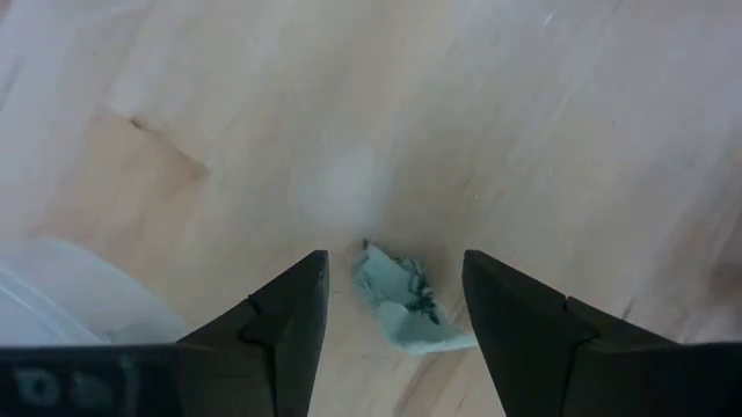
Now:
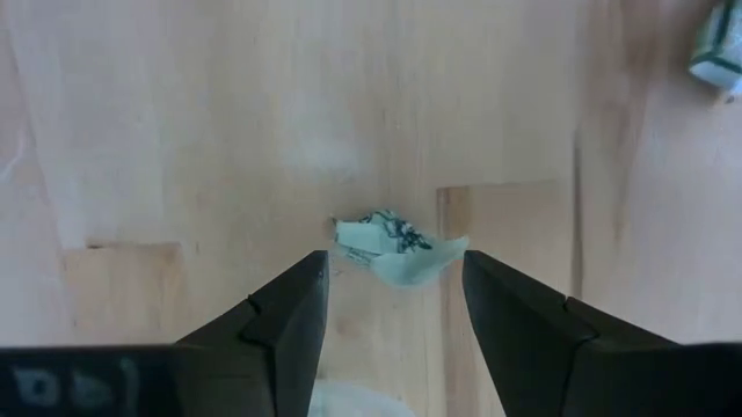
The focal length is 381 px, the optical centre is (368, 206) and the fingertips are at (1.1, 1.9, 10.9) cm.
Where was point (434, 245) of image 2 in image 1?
[442, 323]
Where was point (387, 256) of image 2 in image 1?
[395, 306]
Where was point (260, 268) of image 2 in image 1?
[264, 245]
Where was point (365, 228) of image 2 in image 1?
[392, 268]
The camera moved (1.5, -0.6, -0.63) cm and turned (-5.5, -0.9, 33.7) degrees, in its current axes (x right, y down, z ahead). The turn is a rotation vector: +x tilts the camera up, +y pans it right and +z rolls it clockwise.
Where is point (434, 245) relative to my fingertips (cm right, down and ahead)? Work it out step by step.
In image 1: (442, 323)
Lens distortion: small
Without the rotation = (442, 323) rotated by (5.5, 0.9, -33.7) degrees = (488, 225)
Parallax in x = 488 - 434 = 54 px
Pixels from centre = 488 - 368 = 120 px
Depth = (focal length × move right - pixels from centre × move ahead) / parallax = (381 × 1.5 - 120 × (-0.63)) / 54 = (571.5 - (-75.6)) / 54 = 647.1 / 54 = 12.0 cm
Right of the camera = (x - centre x) × depth / focal length = (434 - 368) × 12.0 / 381 = 2.1 cm
Down from the camera = (y - centre y) × depth / focal length = (245 - 206) × 12.0 / 381 = 1.2 cm
From the fingertips = (right, down, depth) - fingertips = (2.1, 1.2, 12.0) - (1.1, 1.9, 10.9) = (1.0, -0.7, 1.1) cm
Between the fingers? maybe
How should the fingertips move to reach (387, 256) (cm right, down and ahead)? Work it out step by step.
In image 1: (395, 306)
Lens distortion: small
Without the rotation = (395, 306) rotated by (5.5, 0.9, -33.7) degrees = (440, 237)
Parallax in x = 440 - 387 = 53 px
Pixels from centre = 440 - 368 = 72 px
Depth = (focal length × move right - pixels from centre × move ahead) / parallax = (381 × 1.5 - 72 × (-0.63)) / 53 = (571.5 - (-45.36)) / 53 = 616.86 / 53 = 11.6 cm
Right of the camera = (x - centre x) × depth / focal length = (387 - 368) × 11.6 / 381 = 0.6 cm
Down from the camera = (y - centre y) × depth / focal length = (256 - 206) × 11.6 / 381 = 1.5 cm
From the fingertips = (right, down, depth) - fingertips = (0.6, 1.5, 11.6) - (1.1, 1.9, 10.9) = (-0.5, -0.4, 0.7) cm
Between the fingers? maybe
